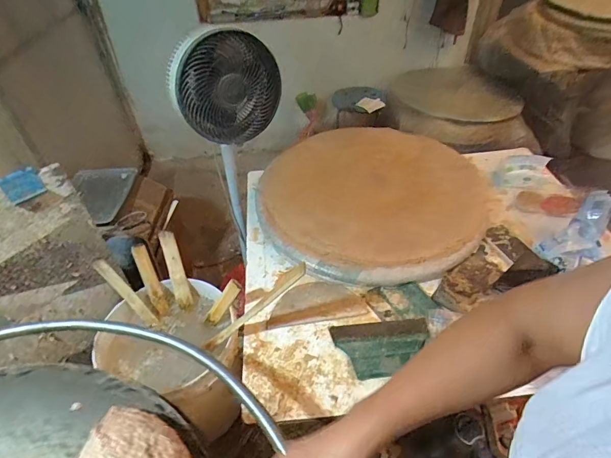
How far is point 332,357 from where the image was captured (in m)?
0.752

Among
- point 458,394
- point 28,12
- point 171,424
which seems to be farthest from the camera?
point 28,12

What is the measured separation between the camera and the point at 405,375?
387 millimetres

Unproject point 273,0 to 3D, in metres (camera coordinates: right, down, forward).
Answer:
(-0.194, -1.406, 2.308)

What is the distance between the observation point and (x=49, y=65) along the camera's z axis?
1.773 m

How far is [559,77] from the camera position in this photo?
5.820 feet

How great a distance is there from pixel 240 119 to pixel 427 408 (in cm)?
90.0

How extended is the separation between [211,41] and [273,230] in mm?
494

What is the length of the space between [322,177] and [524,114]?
1.359m

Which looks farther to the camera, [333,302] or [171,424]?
[333,302]

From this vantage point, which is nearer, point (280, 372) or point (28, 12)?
point (280, 372)

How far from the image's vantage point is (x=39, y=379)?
536 millimetres

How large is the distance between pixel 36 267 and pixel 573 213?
130.5cm

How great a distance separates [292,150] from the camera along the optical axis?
1100 mm

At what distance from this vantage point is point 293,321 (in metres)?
0.816

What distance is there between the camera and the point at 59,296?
882 mm

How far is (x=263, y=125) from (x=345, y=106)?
1.104 m

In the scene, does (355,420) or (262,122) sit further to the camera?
(262,122)

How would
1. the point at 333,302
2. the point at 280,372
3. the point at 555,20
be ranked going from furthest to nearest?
the point at 555,20
the point at 333,302
the point at 280,372

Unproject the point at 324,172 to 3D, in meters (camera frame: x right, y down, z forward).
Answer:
(0.053, -0.161, 1.057)

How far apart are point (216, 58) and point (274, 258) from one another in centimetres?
53.1

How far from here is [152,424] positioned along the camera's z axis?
446 millimetres

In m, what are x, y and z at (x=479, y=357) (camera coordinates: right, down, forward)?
(0.169, 0.125, 0.366)
